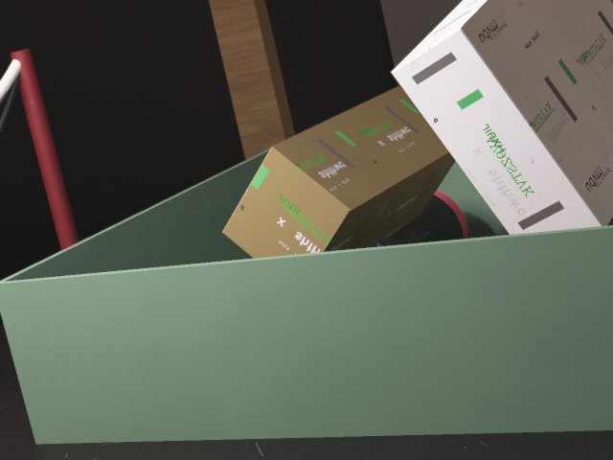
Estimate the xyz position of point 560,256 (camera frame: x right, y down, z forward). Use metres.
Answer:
(0.144, 0.015, 0.904)

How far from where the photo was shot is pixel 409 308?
0.961 meters

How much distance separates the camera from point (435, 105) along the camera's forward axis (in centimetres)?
101.6

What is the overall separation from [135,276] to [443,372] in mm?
223

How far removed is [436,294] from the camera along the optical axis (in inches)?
37.38

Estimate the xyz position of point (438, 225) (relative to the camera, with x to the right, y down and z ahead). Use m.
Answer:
(0.105, -0.003, 1.275)

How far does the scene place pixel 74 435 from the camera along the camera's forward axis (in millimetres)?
1120

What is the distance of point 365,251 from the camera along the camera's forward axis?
37.96 inches

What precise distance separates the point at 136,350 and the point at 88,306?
0.148ft

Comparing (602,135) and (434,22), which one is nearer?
(602,135)

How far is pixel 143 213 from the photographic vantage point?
49.77 inches

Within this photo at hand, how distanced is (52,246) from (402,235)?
3617 mm

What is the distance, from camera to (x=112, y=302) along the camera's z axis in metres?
1.069

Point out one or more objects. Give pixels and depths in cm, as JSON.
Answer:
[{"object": "box", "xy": [342, 181], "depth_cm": 103.1}]

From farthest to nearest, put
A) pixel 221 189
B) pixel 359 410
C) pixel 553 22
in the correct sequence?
pixel 221 189 > pixel 553 22 > pixel 359 410

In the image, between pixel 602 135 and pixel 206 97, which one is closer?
pixel 602 135

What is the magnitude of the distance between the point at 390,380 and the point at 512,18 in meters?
0.248

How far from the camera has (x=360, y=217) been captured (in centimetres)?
104.3
